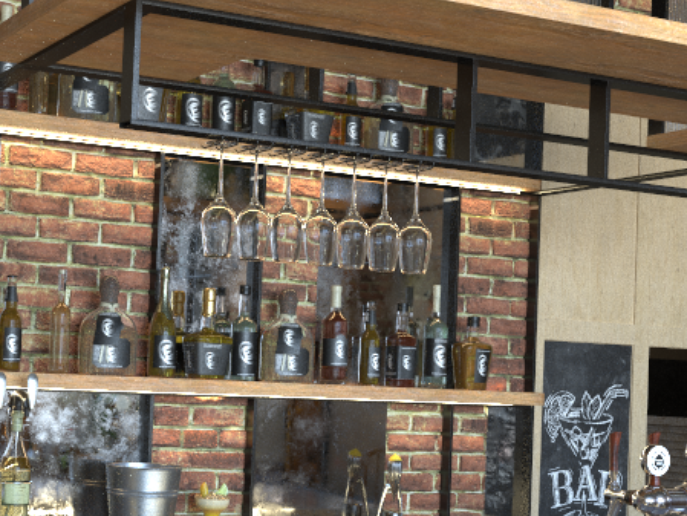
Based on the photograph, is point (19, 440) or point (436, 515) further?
point (436, 515)

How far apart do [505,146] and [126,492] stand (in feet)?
6.01

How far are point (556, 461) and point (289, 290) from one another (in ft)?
4.09

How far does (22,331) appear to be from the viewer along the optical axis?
146 inches

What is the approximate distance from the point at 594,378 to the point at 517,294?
44cm

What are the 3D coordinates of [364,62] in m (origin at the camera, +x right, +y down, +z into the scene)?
(0.04, -0.40, 2.81)

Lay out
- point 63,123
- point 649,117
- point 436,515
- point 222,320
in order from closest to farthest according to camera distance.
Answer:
point 649,117
point 63,123
point 222,320
point 436,515

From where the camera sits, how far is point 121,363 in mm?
3692

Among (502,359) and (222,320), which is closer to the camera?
(222,320)

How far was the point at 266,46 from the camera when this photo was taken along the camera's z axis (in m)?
2.69

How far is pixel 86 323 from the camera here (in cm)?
368

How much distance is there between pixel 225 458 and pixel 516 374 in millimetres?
1129

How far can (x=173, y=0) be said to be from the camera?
7.75 feet

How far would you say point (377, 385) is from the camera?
418 cm

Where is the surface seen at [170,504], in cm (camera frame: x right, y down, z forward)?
(-47, 68, 366)

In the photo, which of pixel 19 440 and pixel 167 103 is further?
pixel 167 103

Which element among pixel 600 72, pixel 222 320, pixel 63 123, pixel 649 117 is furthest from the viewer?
pixel 222 320

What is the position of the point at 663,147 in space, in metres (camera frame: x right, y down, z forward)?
(0.83, -0.29, 3.77)

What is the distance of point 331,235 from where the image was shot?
254cm

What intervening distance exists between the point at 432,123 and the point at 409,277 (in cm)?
109

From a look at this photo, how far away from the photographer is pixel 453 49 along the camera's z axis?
2.70m

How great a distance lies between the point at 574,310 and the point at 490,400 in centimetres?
61

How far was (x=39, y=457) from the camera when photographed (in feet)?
12.1
